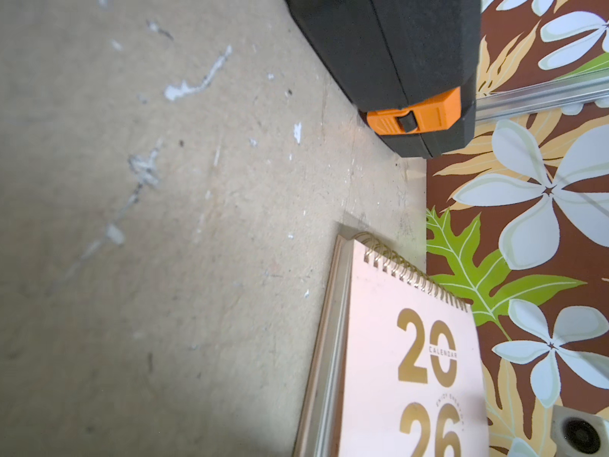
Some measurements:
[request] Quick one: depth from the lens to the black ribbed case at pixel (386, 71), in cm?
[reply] 12.1 centimetres
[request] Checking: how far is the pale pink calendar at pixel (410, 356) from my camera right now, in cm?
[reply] 15.2 centimetres
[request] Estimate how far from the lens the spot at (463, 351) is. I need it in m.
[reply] 0.210 metres
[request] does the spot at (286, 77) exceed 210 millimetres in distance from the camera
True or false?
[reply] False
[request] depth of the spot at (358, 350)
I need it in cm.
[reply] 12.1 centimetres
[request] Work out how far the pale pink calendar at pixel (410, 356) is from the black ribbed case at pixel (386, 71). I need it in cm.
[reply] 14.7 centimetres
